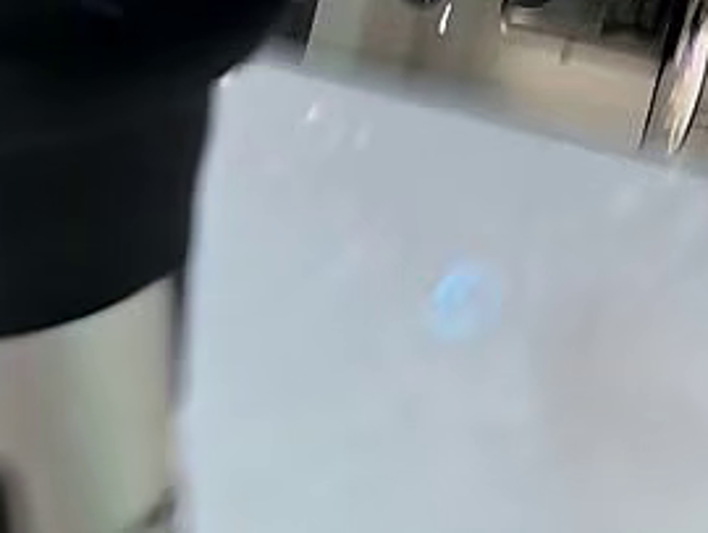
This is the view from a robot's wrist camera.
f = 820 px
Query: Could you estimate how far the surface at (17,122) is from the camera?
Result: around 2.2 inches
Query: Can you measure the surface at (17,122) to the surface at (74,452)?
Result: around 1.1 inches
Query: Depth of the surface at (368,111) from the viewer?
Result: around 24.3 inches
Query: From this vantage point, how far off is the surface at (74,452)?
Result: around 2.8 inches
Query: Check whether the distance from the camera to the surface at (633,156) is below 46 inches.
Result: yes
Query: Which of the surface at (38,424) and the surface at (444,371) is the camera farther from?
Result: the surface at (444,371)
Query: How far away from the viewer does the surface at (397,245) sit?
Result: around 24.4 inches
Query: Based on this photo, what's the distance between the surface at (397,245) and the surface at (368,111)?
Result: around 4.1 inches
